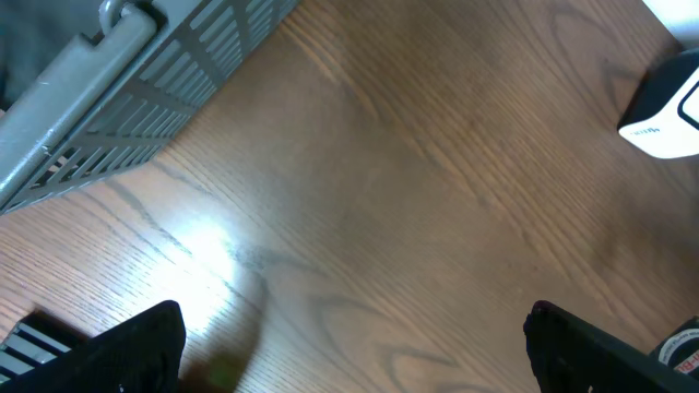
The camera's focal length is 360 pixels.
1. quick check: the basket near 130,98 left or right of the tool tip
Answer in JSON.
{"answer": "left"}
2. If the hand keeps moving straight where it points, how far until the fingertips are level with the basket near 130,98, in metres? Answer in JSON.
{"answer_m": 0.111}
